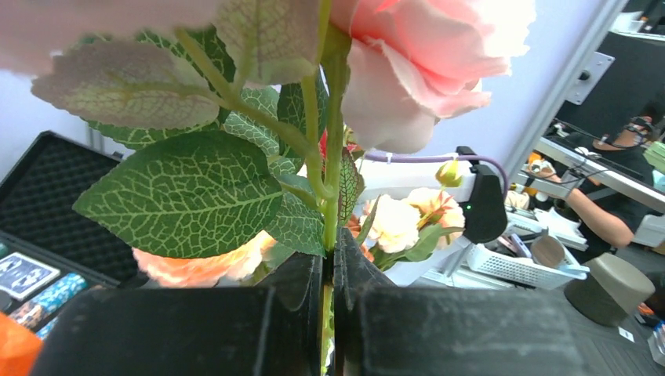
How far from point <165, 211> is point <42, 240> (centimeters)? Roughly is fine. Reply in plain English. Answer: Measured in 3D, the distance from point <42, 240> to point <165, 211> is 73 centimeters.
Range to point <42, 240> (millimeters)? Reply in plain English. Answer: Along the camera's viewing axis, point <42, 240> is 619 millimeters out.
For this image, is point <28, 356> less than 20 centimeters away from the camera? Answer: no
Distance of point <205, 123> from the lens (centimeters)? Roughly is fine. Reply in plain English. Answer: Point <205, 123> has a depth from the camera of 8 centimeters.
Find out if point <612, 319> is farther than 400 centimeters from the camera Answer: no
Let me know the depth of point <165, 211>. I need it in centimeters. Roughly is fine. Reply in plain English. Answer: In camera coordinates, point <165, 211> has a depth of 9 centimeters.
